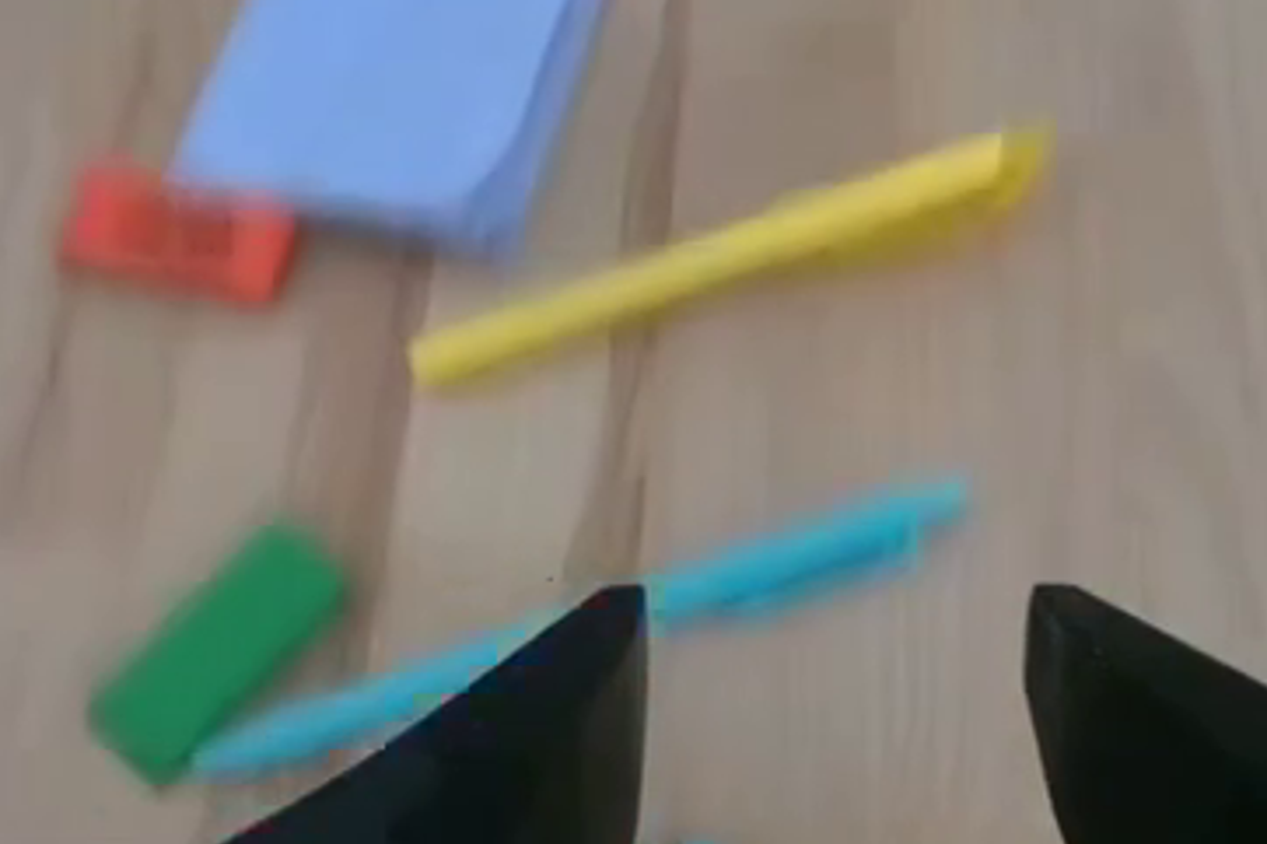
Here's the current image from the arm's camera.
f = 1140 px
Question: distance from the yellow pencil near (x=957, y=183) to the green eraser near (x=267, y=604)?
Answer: Around 15.4 cm.

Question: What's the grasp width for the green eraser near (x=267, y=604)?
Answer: Around 2.2 cm.

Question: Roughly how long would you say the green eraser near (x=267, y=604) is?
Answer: Around 4.8 cm.

